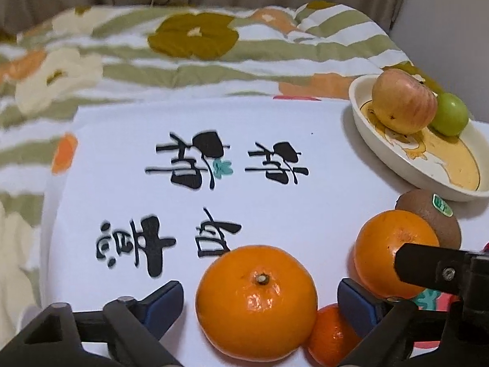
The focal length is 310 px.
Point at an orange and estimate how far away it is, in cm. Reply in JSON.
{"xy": [256, 296], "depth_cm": 13.2}
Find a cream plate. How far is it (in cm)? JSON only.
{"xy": [461, 169], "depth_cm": 29.1}
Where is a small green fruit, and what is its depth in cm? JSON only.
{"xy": [449, 121], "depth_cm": 30.1}
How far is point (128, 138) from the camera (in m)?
0.248
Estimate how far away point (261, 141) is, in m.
0.269
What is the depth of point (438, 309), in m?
0.192
